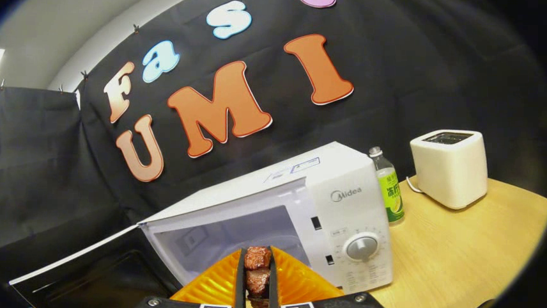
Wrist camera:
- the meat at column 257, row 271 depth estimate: 0.099 metres
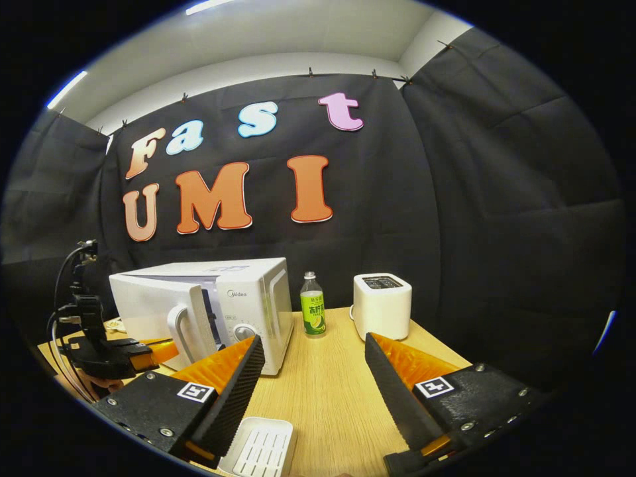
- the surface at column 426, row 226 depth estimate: 0.764 metres
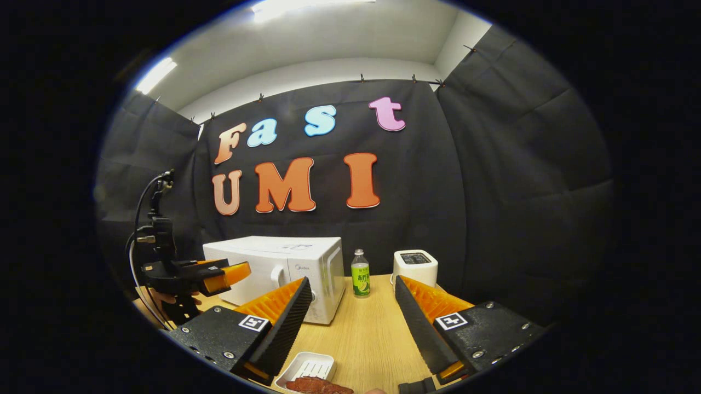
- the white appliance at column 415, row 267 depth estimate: 0.420 metres
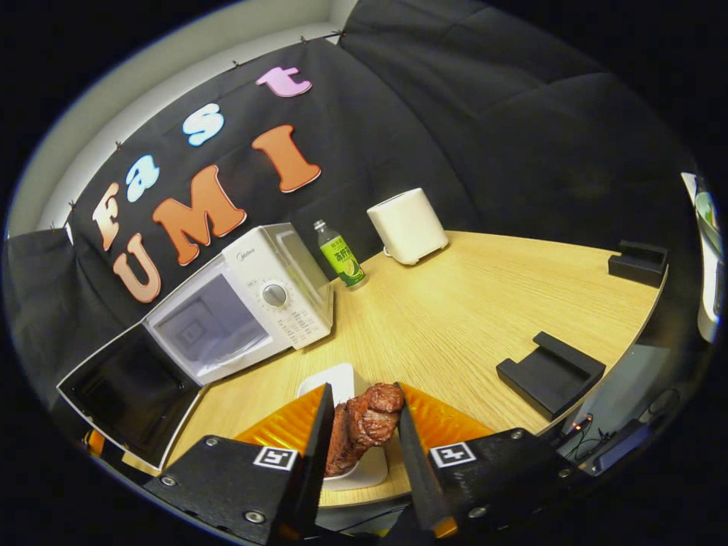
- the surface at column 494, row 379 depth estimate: 0.168 metres
